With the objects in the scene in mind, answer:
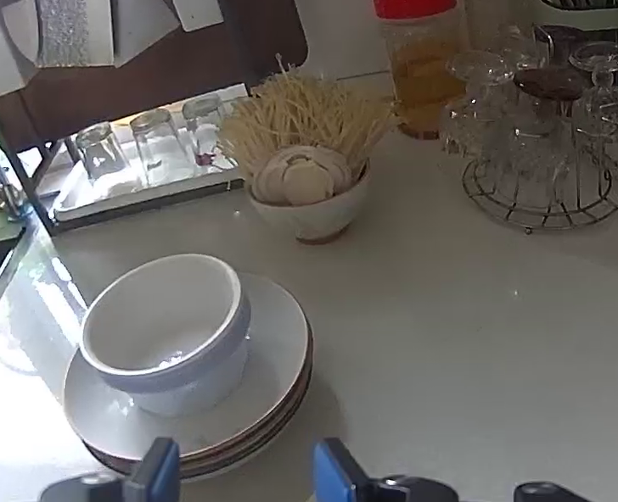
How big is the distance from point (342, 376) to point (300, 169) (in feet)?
0.588

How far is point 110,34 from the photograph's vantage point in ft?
1.979

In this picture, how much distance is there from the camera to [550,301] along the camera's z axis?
481mm

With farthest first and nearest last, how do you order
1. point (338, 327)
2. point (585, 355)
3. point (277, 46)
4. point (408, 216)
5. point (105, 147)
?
point (105, 147) > point (277, 46) > point (408, 216) > point (338, 327) > point (585, 355)

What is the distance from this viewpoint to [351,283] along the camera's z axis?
0.547 m

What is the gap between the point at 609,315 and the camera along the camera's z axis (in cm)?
45.4

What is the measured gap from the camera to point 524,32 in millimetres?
606

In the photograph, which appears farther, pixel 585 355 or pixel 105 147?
pixel 105 147

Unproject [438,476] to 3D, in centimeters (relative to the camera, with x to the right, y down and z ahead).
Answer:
(8.6, 14.3, 37.9)

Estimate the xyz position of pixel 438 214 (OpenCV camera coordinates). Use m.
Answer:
(0.125, -0.036, 0.599)

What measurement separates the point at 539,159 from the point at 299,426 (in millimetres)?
296

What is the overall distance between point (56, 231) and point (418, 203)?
43.3cm

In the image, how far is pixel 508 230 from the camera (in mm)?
560

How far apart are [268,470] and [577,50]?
1.512 feet

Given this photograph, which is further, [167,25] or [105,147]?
[105,147]

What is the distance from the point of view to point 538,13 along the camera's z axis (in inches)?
24.97

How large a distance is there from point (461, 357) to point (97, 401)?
0.272m

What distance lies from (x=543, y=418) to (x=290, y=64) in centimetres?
48.2

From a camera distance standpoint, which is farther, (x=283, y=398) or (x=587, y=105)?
(x=587, y=105)

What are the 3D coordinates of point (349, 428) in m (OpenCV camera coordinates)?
(0.029, 0.123, 0.425)

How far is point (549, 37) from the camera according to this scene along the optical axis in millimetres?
572

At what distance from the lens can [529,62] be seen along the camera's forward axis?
1.801 ft

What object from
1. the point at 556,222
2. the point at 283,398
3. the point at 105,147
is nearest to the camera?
the point at 283,398
